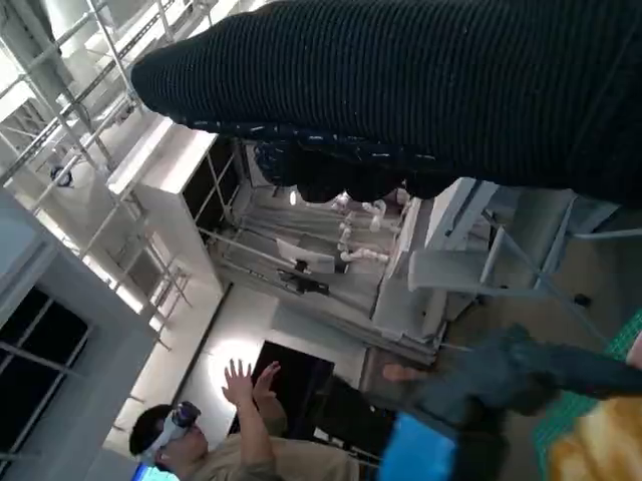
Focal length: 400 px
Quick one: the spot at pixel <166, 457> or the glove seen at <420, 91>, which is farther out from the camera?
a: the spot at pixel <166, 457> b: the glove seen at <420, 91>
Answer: a: the spot at pixel <166, 457>
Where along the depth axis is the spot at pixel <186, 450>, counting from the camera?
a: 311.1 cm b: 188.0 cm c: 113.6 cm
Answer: c: 113.6 cm
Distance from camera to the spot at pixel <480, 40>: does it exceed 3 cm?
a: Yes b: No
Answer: a: Yes
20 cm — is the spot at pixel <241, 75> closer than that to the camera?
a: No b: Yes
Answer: b: Yes
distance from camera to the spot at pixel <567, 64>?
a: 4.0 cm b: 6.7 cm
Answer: b: 6.7 cm
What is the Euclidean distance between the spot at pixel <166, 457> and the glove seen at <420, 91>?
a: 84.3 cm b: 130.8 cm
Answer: b: 130.8 cm
